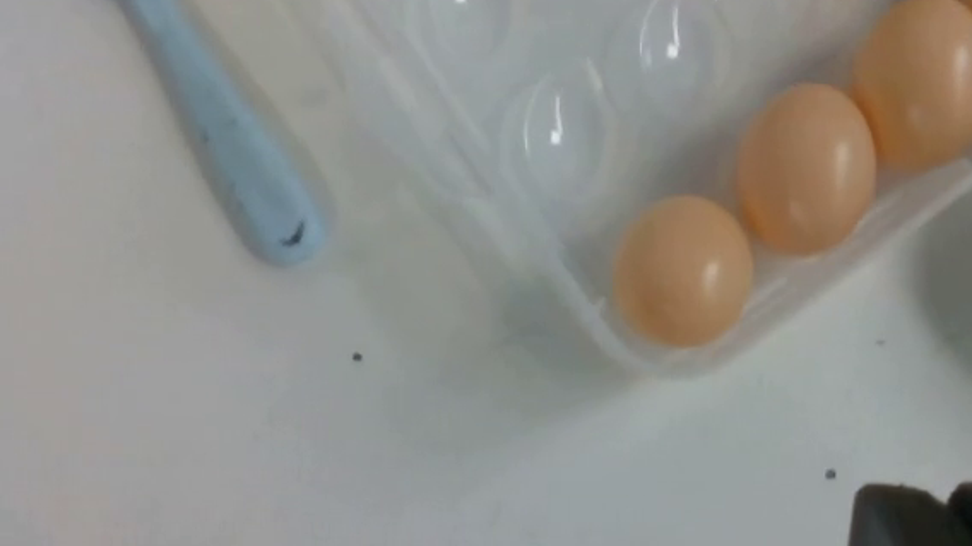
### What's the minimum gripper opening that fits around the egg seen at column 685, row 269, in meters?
That'd be about 0.043 m.

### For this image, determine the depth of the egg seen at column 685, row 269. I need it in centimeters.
The camera is 30.9 cm from the egg seen at column 685, row 269.

